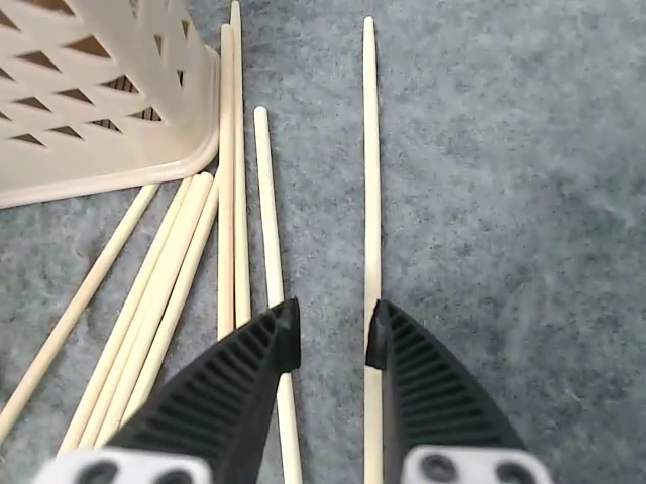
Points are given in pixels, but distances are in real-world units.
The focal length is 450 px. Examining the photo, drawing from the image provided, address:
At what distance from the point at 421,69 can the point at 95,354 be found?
0.178 meters

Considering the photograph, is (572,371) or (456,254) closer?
(572,371)

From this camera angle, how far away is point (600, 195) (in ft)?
0.539

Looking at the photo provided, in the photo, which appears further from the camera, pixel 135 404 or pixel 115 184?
pixel 115 184

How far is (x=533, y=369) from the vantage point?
5.87 inches

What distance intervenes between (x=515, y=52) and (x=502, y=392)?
138 mm

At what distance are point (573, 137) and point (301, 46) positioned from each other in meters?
0.125

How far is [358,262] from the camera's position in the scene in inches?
6.82

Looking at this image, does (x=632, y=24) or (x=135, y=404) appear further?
(x=632, y=24)

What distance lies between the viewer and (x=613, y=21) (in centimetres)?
18.9

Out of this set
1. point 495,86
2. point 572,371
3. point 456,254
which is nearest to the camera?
point 572,371

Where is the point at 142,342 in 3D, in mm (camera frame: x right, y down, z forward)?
(-71, 37, 170)

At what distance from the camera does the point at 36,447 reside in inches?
6.64

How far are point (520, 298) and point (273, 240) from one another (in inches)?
3.67

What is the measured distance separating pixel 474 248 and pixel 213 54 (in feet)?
0.485

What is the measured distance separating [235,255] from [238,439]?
102 millimetres

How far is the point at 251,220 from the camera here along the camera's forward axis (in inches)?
7.35

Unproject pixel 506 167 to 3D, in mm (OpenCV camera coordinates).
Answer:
(66, -29, 175)

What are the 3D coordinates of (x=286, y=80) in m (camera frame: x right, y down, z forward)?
(-0.021, -0.075, 0.209)

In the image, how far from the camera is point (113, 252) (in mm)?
190

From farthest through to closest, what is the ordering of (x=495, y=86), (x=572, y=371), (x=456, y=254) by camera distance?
(x=495, y=86), (x=456, y=254), (x=572, y=371)

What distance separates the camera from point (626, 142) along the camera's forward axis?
6.67 inches

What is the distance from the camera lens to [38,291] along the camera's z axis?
19.1 centimetres
